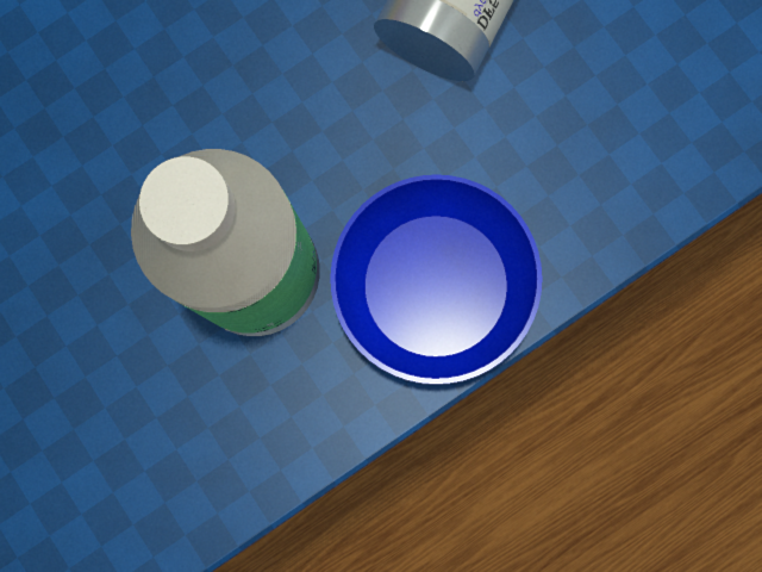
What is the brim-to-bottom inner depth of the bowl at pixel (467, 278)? 0.02 m
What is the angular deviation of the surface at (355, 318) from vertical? 29 degrees
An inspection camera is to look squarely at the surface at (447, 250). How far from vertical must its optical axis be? 0 degrees
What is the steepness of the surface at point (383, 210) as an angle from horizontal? 62 degrees
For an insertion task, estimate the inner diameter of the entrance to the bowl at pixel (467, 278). 0.09 m
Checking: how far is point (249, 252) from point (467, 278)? 0.14 m
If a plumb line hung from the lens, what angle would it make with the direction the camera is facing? 9 degrees
